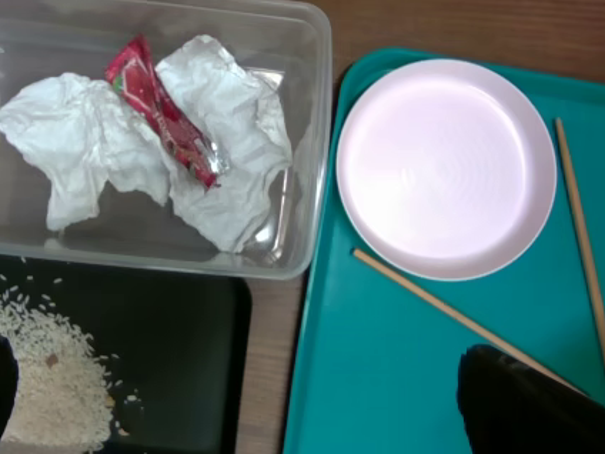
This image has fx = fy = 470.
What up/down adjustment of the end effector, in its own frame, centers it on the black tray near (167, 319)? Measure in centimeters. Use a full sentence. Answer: The gripper's vertical error to the black tray near (167, 319), expressed in its own frame, is 19.2 centimetres down.
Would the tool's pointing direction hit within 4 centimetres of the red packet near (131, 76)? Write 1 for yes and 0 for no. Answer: 0
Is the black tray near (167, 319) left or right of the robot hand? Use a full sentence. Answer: Relative to the gripper, the black tray is on the left.
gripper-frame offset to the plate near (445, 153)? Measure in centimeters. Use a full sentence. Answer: In the end effector's own frame, reaching the plate near (445, 153) takes a move of 18.2 centimetres right, 7.2 centimetres down and 31.5 centimetres forward.
